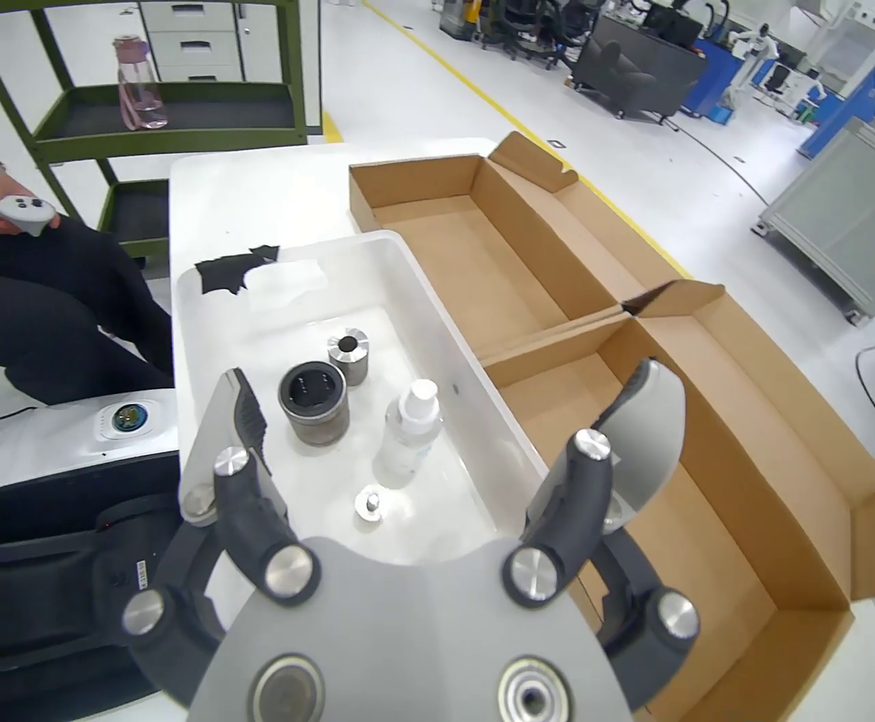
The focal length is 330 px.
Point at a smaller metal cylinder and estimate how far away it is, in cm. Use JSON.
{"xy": [348, 356], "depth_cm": 29.3}
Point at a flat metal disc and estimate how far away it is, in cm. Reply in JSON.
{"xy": [369, 504], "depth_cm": 23.4}
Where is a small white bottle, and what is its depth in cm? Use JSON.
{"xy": [409, 431], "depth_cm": 21.0}
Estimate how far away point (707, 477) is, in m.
0.310
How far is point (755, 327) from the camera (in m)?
0.419
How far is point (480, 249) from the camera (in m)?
0.468
